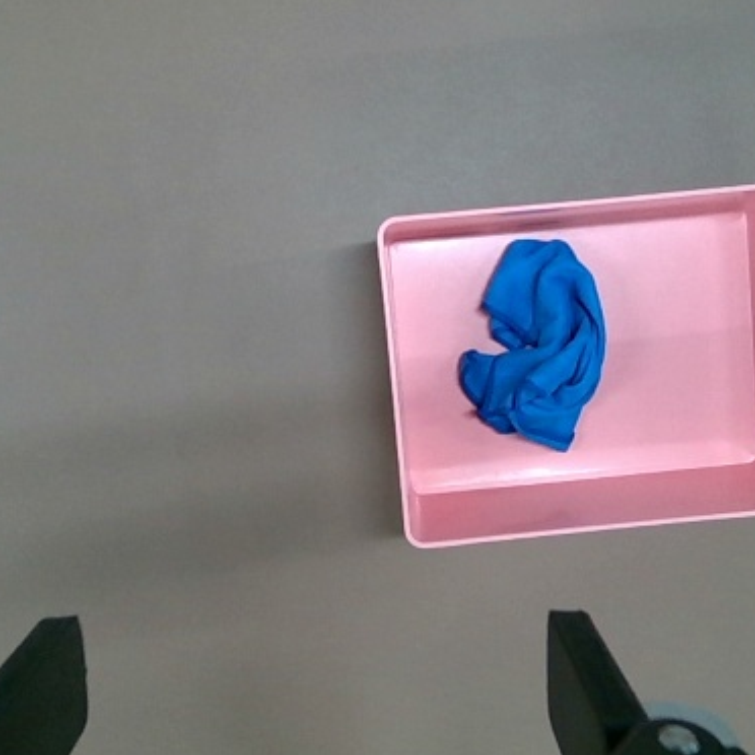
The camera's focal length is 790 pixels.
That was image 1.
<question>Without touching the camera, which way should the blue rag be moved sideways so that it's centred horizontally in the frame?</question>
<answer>Left</answer>
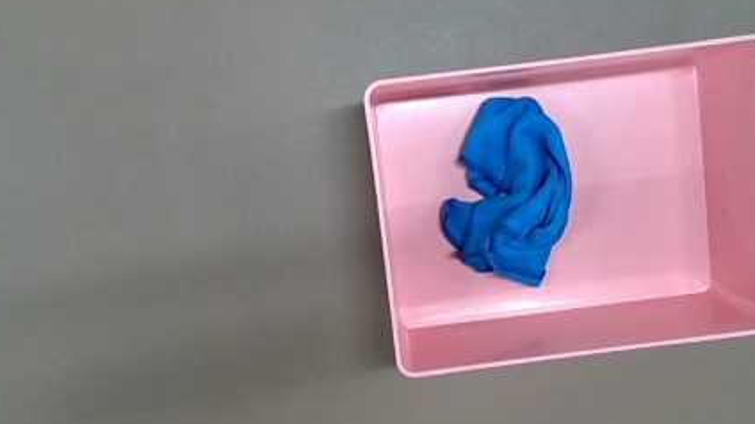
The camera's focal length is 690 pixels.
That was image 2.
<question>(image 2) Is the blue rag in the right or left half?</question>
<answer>Right</answer>
